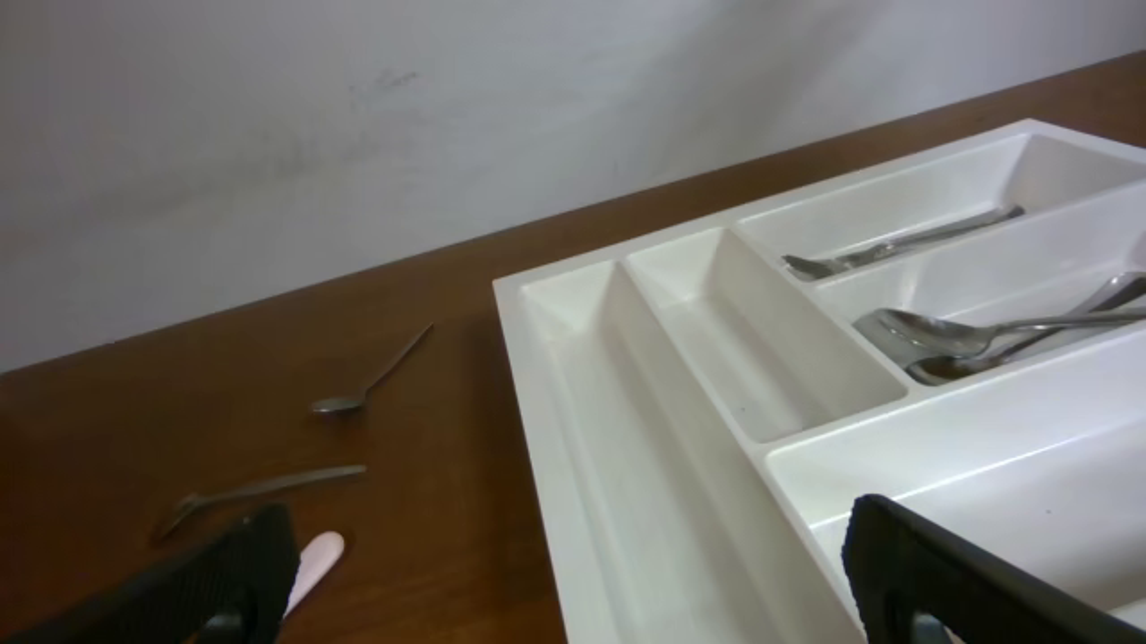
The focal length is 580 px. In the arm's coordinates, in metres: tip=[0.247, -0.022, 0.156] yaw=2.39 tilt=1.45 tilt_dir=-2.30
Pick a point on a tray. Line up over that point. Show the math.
Tray: pixel (706, 385)
Spot straight below the gripper: below the image
Gap right in the image ≈ 0.042 m
Gap up in the image ≈ 0.158 m
Image right, in the arm's axes = (cos(yaw), sin(yaw)) = (cos(2.39), sin(2.39)) = (-0.731, 0.683)
Image up, in the arm's axes = (-sin(yaw), cos(yaw)) = (-0.683, -0.731)
Move = gap right · image right + gap up · image up = 0.042 · (-0.731, 0.683) + 0.158 · (-0.683, -0.731) = (-0.139, -0.087) m
New position = tip + move = (0.247, -0.022) + (-0.139, -0.087) = (0.108, -0.109) m
Distance to move = √((-0.139)² + (-0.087)²) = 0.164 m
Lined up already (within 0.02 m)? 0.164 ≥ 0.02, so no
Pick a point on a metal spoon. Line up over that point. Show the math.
Metal spoon: pixel (937, 369)
Spot straight below the gripper: below the image
Gap right in the image ≈ 0.168 m
Gap up in the image ≈ 0.186 m
Image right, in the arm's axes = (cos(yaw), sin(yaw)) = (cos(2.39), sin(2.39)) = (-0.731, 0.683)
Image up, in the arm's axes = (-sin(yaw), cos(yaw)) = (-0.683, -0.731)
Move = gap right · image right + gap up · image up = 0.168 · (-0.731, 0.683) + 0.186 · (-0.683, -0.731) = (-0.250, -0.021) m
New position = tip + move = (0.247, -0.022) + (-0.250, -0.021) = (-0.003, -0.043) m
Distance to move = √((-0.250)² + (-0.021)²) = 0.251 m
Lined up already (within 0.02 m)? 0.251 ≥ 0.02, so no
